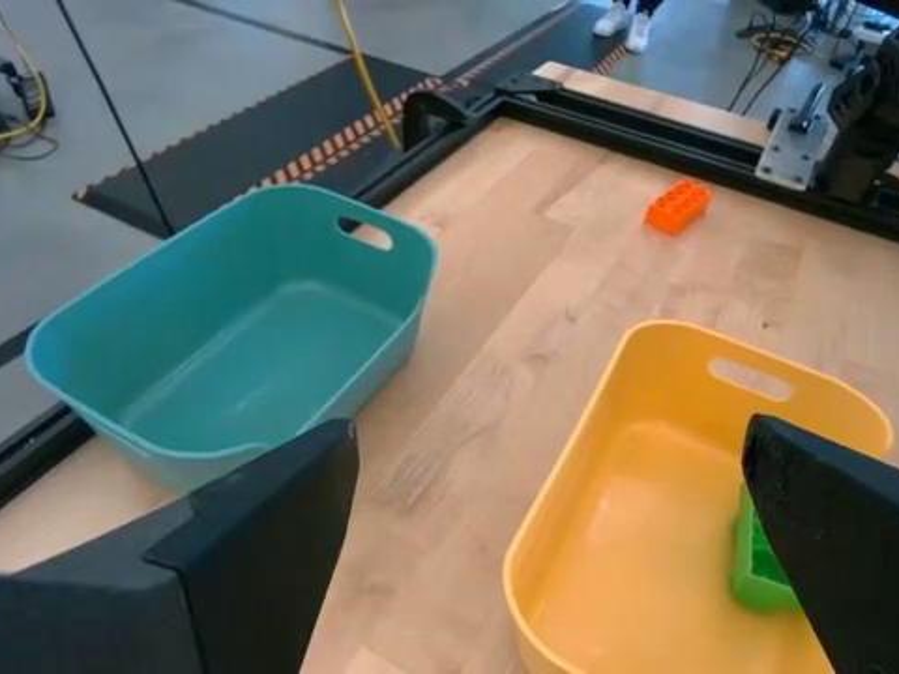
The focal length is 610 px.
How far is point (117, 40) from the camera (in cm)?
274.2
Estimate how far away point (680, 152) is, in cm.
61.8
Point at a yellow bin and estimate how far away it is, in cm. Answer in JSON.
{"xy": [617, 564], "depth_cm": 32.3}
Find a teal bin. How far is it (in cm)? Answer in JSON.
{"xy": [238, 339], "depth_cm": 41.2}
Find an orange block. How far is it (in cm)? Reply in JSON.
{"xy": [675, 208], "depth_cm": 54.6}
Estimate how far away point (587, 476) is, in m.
0.346
